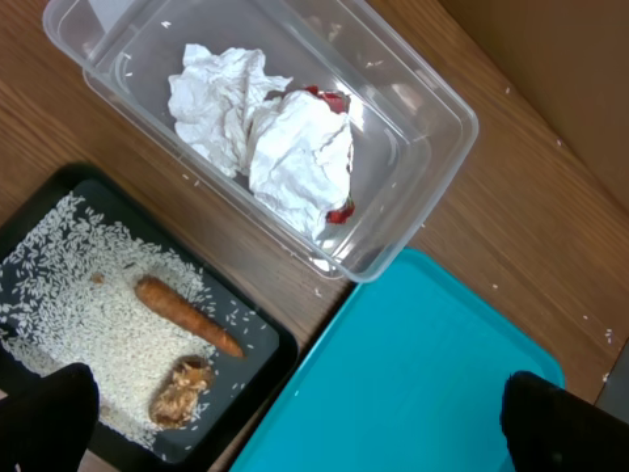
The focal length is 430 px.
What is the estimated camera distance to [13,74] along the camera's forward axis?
0.37 m

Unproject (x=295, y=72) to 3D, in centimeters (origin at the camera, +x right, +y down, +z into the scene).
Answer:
(-2.0, -16.7, 43.6)

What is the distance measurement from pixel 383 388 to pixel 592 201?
360mm

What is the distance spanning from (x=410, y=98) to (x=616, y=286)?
1.281ft

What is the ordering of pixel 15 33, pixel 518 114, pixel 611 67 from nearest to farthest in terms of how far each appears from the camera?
1. pixel 15 33
2. pixel 611 67
3. pixel 518 114

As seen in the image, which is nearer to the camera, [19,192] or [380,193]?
[19,192]

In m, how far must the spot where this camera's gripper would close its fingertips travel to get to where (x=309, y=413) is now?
0.38

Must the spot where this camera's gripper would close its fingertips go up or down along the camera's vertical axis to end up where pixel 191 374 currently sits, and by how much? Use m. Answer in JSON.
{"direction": "down", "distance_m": 0.096}

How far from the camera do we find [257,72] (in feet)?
1.30

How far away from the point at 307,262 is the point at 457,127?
0.19 m

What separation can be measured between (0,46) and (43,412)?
1.373ft

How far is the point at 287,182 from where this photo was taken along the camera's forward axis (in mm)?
389

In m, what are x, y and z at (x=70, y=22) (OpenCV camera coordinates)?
(-0.179, -0.156, 0.305)

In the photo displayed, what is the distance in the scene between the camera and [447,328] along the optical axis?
19.25 inches

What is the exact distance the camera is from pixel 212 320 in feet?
1.36

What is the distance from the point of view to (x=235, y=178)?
0.41m

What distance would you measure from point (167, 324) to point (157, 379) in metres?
0.05

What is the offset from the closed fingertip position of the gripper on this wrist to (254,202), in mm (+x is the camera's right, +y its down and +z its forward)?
(-46, -62, 258)

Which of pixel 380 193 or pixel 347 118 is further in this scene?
pixel 380 193

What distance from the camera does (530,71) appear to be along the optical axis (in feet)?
1.58

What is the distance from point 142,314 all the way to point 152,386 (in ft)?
0.23

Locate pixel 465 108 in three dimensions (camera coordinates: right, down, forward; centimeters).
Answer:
(13.0, -11.0, 37.0)

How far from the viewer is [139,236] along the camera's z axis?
39.6cm

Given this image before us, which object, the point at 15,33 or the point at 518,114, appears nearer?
the point at 15,33

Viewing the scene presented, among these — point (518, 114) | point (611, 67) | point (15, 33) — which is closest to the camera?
point (15, 33)

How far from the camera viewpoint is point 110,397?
38.9cm

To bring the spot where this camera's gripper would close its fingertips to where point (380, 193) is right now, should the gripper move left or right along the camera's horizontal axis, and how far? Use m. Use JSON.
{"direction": "right", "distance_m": 0.075}
